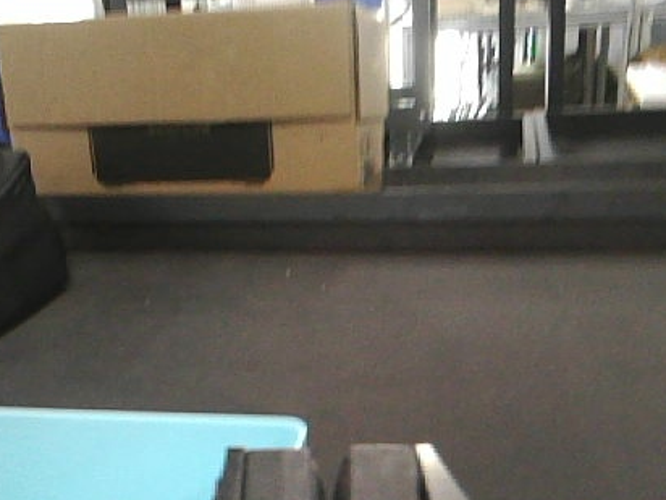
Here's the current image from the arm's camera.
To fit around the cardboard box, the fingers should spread 21 centimeters.
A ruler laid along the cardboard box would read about 49 centimeters.
